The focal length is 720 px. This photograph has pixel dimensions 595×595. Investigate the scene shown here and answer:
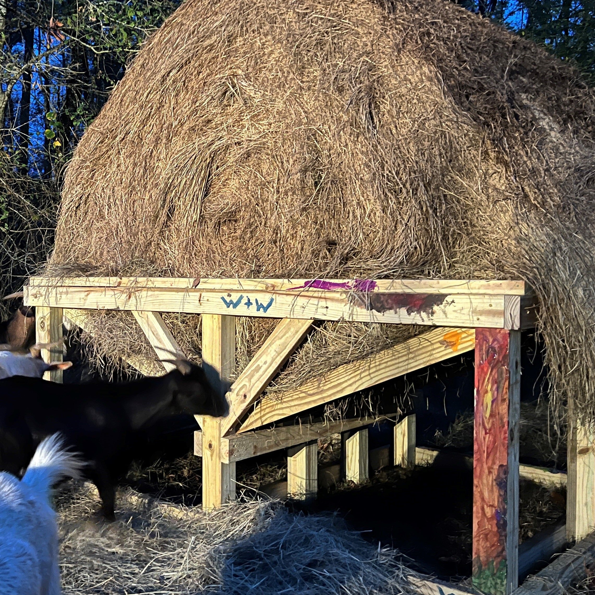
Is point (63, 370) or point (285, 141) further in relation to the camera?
point (63, 370)

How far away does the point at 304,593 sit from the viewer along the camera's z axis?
4090mm

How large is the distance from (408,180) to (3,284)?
288 inches

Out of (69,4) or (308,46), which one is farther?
(69,4)

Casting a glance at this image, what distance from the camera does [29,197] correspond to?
9.48m

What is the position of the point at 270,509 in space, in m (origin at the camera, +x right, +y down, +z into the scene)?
(-0.19, 1.46, 4.98)

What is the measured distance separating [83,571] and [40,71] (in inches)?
297

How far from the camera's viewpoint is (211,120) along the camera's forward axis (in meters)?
5.40

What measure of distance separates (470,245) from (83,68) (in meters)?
8.53

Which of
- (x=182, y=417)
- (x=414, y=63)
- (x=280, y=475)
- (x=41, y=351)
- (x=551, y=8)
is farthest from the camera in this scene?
(x=551, y=8)

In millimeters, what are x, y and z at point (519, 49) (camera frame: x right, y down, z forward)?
(1846, -2061, 5924)

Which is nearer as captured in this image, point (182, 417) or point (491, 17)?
point (182, 417)

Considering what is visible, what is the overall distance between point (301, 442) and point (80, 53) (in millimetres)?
7367

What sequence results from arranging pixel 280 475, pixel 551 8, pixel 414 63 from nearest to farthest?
pixel 414 63 → pixel 280 475 → pixel 551 8

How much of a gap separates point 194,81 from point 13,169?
15.7 ft

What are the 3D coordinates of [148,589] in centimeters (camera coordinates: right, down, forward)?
(-87, 170, 420)

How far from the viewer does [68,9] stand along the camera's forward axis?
9.99 meters

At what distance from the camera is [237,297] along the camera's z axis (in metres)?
4.82

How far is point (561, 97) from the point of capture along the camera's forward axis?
230 inches

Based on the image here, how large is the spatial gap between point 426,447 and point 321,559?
4.08m

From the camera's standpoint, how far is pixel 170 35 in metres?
5.87

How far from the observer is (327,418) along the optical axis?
20.1ft

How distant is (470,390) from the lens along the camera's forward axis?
516 inches
